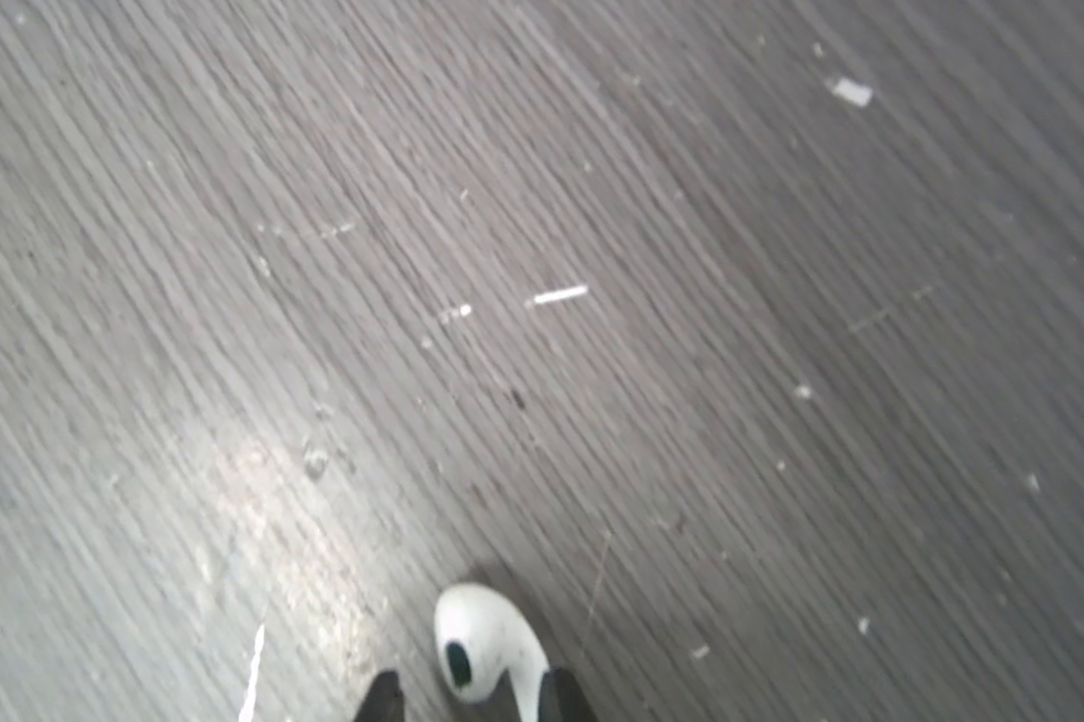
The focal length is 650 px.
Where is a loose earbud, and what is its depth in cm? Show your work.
Position in the image: (484, 636)
Edge pixels: (466, 704), (537, 634)
Size in the image = √((537 − 466)² + (704 − 634)²) = 100 px
Real size ≈ 1.6 cm
Distance from the camera = focal length × real size / size in the image = 650 × 1.6 / 100 = 10.4 cm
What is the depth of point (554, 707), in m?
0.083
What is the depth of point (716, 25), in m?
0.110
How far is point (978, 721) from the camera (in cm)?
10.2
